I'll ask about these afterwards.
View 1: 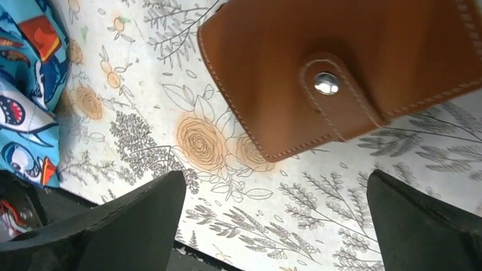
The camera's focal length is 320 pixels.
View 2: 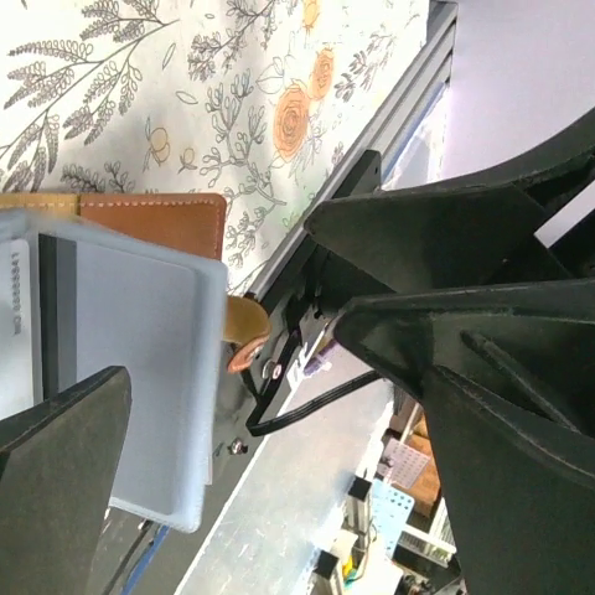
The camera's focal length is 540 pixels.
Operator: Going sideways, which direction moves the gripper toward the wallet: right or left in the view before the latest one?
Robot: Right.
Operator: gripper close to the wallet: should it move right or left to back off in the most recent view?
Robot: Right.
